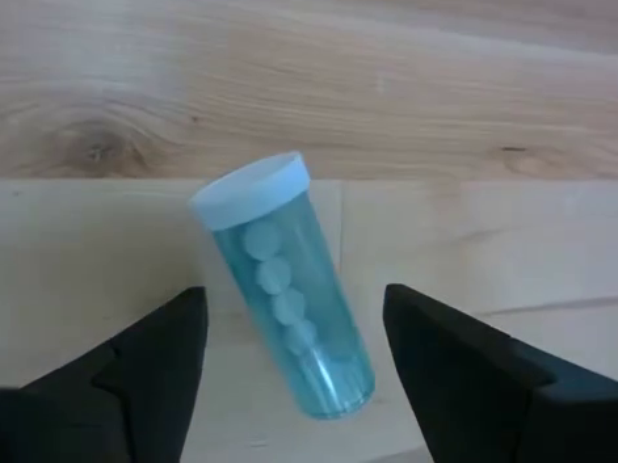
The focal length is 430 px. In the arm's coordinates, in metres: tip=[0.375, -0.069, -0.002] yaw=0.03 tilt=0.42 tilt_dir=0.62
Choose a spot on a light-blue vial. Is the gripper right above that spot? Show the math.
Light-blue vial: at (253, 207)
Spot straight below the gripper: (293, 305)
Gap right in the image ≈ -0.013 m
Gap up in the image ≈ 0.025 m
Image right, in the arm's axes = (cos(yaw), sin(yaw)) = (cos(0.03), sin(0.03)) = (1.000, 0.030)
Image up, in the arm's axes = (-sin(yaw), cos(yaw)) = (-0.030, 1.000)
Move = gap right · image right + gap up · image up = -0.013 · (1.000, 0.030) + 0.025 · (-0.030, 1.000) = (-0.014, 0.025) m
Goal = tip + move = (0.375, -0.069) + (-0.014, 0.025) = (0.361, -0.044) m
Distance to move = √((-0.014)² + 0.025²) = 0.029 m
Lined up (within 0.02 m)? 0.029 ≥ 0.02, so no
